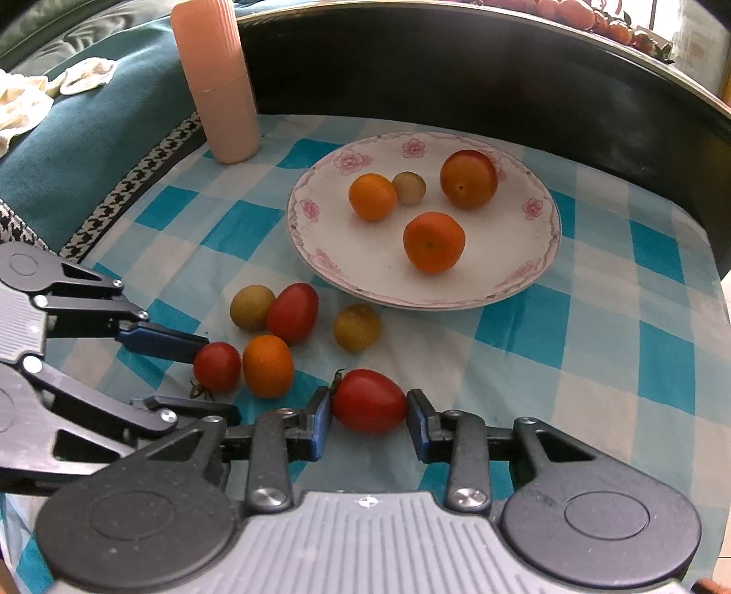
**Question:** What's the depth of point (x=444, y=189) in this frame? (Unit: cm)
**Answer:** ~22.8 centimeters

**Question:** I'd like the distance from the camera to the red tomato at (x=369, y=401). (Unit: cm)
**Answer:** ~13.3 centimeters

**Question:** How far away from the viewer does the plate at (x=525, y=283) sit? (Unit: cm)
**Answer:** ~16.3 centimeters

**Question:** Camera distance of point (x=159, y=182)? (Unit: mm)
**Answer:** ~309 millimeters

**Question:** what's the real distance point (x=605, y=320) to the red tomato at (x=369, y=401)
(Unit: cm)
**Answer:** ~16.4 centimeters

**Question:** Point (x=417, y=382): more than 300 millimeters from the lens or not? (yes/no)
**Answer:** No

